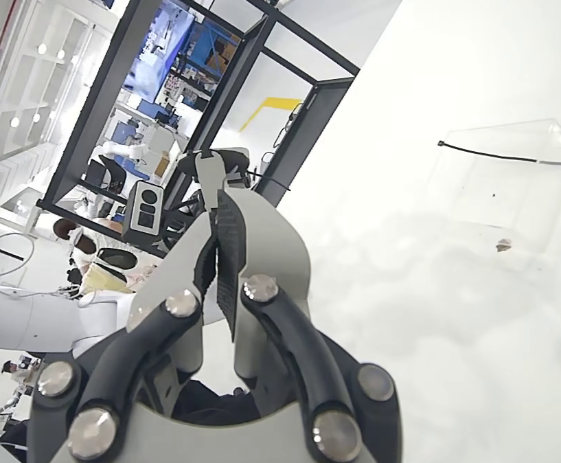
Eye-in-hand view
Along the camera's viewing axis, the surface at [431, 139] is 41.1 cm out.
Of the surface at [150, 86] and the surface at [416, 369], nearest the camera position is the surface at [416, 369].
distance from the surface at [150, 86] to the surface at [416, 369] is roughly 390.6 cm
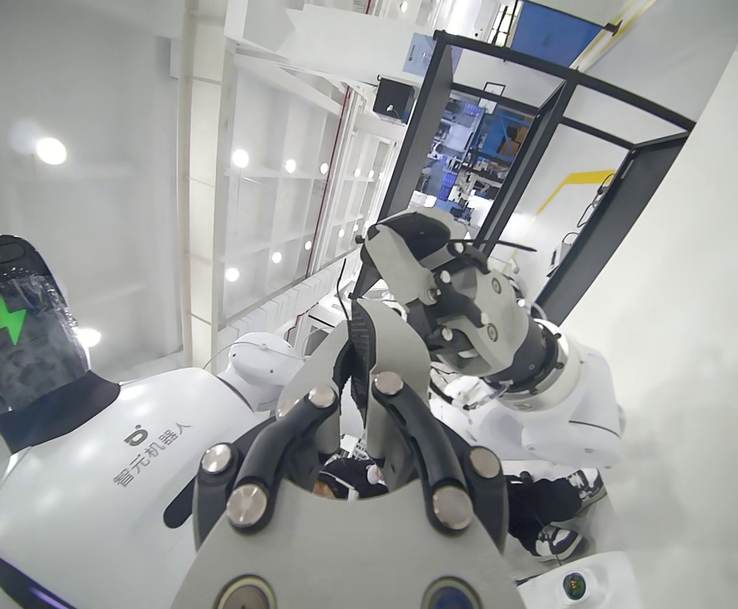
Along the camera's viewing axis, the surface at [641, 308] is 34.6 cm out.
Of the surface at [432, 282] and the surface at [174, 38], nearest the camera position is the surface at [432, 282].
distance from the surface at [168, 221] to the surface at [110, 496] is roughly 328.4 cm
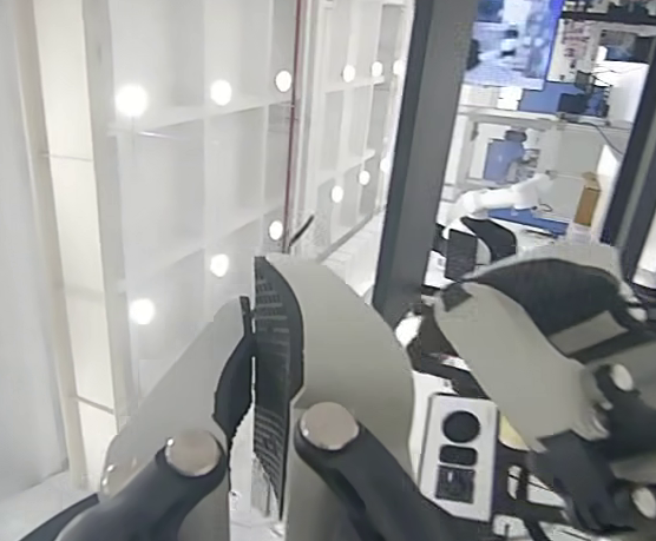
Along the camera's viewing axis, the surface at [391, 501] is 7.6 cm out.
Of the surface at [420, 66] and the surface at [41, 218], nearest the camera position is the surface at [420, 66].
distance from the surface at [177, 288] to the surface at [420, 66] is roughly 349.4 cm
